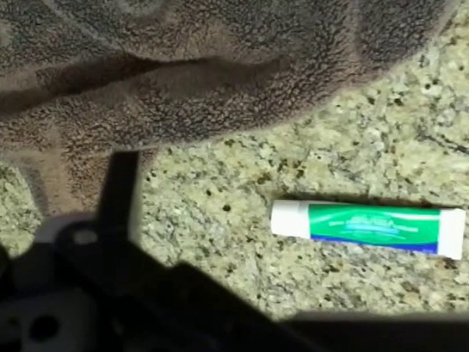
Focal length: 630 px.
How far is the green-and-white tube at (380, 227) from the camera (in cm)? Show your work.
Actual span ≈ 11.9 cm
Opposite edges: (271, 219), (464, 234)
Span in the image = sqrt((464 - 271)^2 + (234 - 219)^2) = 194 px
Distance = focal length * actual span / span in the image = 630 * 11.9 / 194 = 38.6 cm
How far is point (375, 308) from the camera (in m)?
0.457
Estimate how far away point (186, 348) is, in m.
0.083
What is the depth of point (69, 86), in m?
0.406
